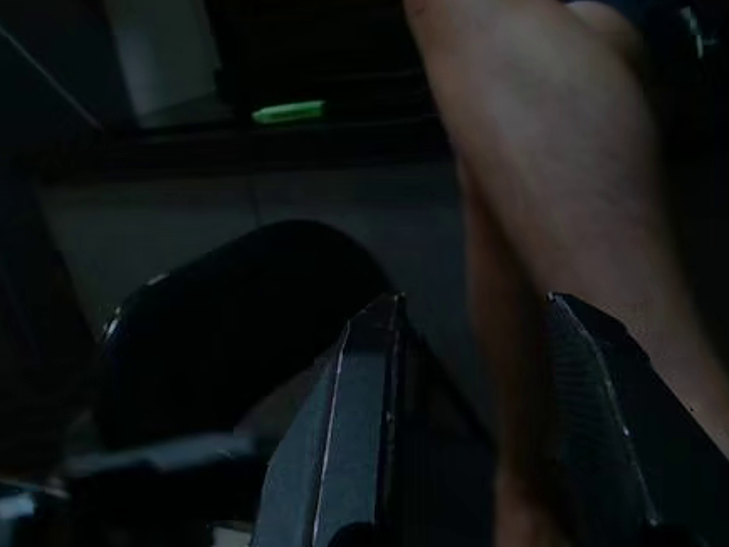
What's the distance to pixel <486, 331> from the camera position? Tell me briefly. In camera coordinates, pixel <486, 331> has a depth of 62cm.
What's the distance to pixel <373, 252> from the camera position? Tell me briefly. In camera coordinates, pixel <373, 252> has a depth of 93cm.
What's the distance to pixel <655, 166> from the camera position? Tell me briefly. In camera coordinates, pixel <655, 166> has a depth of 41cm.
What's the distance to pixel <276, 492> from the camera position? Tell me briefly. In camera coordinates, pixel <276, 492> has a depth of 8cm.
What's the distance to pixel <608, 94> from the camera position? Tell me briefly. In camera coordinates, pixel <608, 94> has a depth of 41cm.
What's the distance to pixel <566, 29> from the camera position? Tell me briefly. In camera coordinates, pixel <566, 29> has a depth of 43cm.
